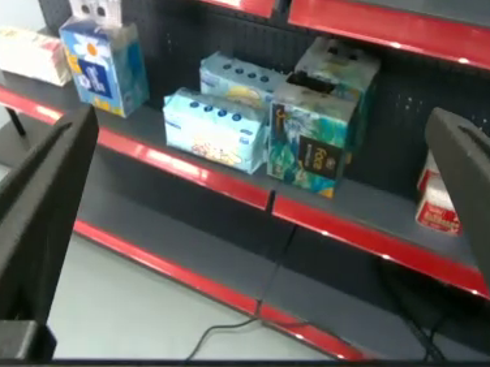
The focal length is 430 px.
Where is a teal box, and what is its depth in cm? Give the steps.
Position in the image: (214, 126)
Opposite edges: (163, 111), (264, 145)
Size in the image = √((264 − 163)² + (145 − 111)²) = 107 px
Physical size ≈ 22.2 cm
Depth = focal length × physical size / size in the image = 430 × 22.2 / 107 = 89.2 cm
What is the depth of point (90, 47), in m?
0.93
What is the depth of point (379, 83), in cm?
86.5
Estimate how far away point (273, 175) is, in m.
0.85
